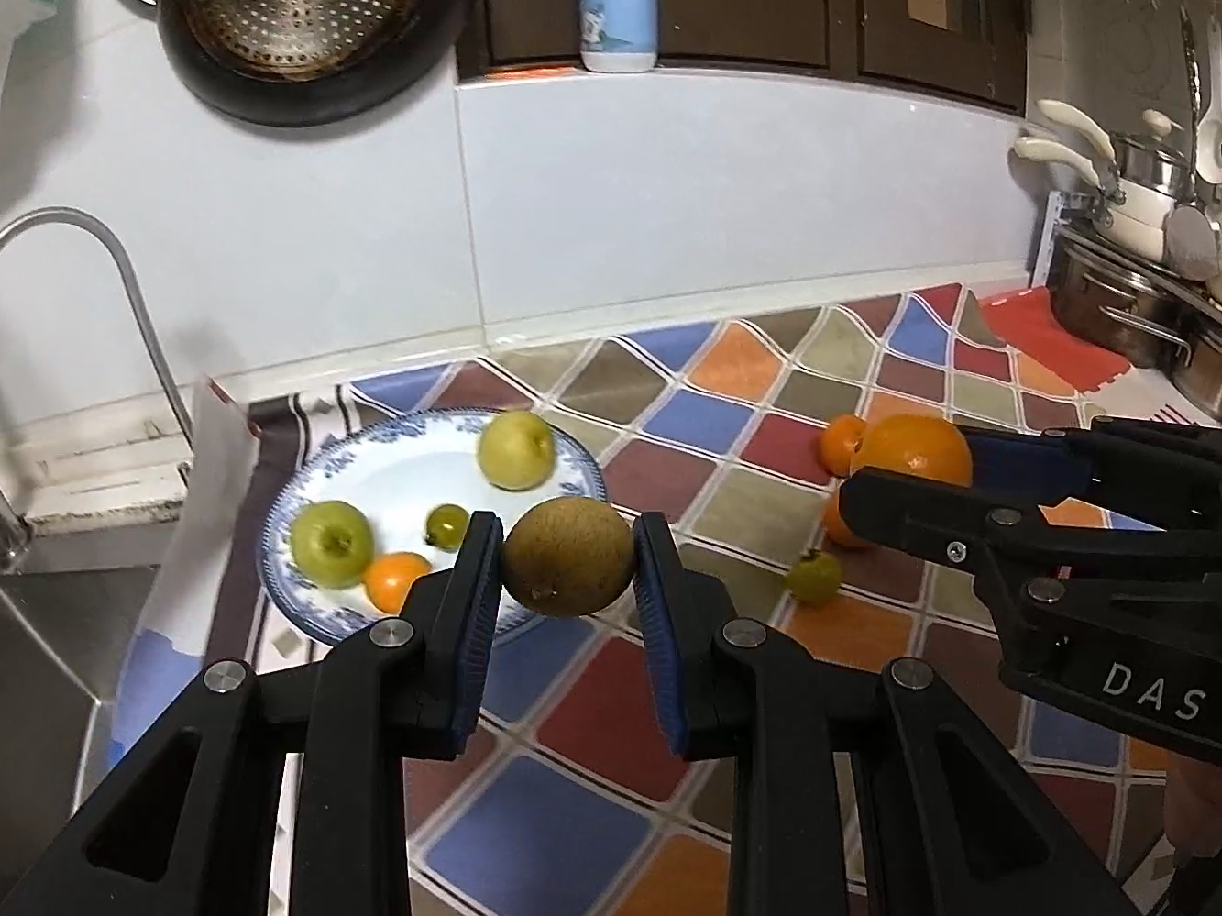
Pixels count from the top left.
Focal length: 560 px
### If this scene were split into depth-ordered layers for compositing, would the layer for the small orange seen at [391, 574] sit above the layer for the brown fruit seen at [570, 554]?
no

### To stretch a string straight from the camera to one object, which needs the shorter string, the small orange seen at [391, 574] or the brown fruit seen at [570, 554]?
the brown fruit

